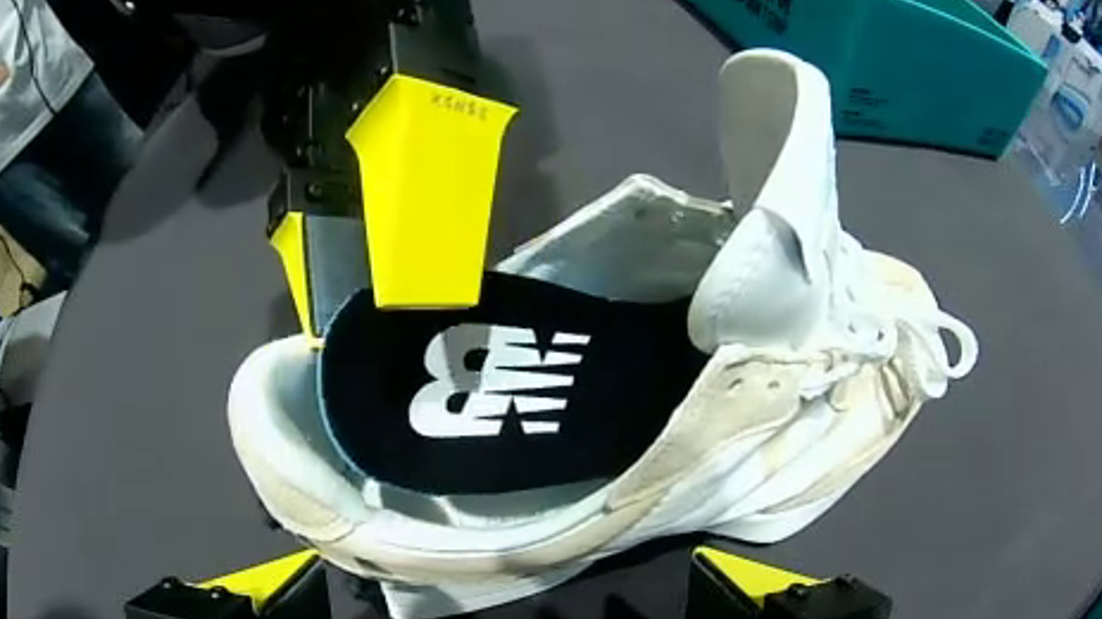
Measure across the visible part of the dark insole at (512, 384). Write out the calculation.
True size: about 5.6 cm
Edge pixels: (512, 277), (512, 489)
Size in pixels = 489 - 277 = 212 px
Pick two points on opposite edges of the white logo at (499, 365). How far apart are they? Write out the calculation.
True size: about 2.7 cm
Edge pixels: (499, 327), (499, 432)
Size in pixels = 432 - 327 = 105 px
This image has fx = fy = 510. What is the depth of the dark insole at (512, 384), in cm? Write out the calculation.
Depth = focal length * true size / size in pixels = 510 * 5.6 / 212 = 13.5 cm
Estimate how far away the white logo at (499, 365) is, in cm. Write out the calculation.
Depth = focal length * true size / size in pixels = 510 * 2.7 / 105 = 13.1 cm
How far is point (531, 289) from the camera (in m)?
0.13
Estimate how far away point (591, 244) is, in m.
0.14
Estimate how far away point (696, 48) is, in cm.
37.6
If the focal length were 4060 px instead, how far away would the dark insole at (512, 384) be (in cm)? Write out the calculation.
Depth = focal length * true size / size in pixels = 4060 * 5.6 / 212 = 107.2 cm
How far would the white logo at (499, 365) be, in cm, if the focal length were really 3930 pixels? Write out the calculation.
Depth = focal length * true size / size in pixels = 3930 * 2.7 / 105 = 101.1 cm
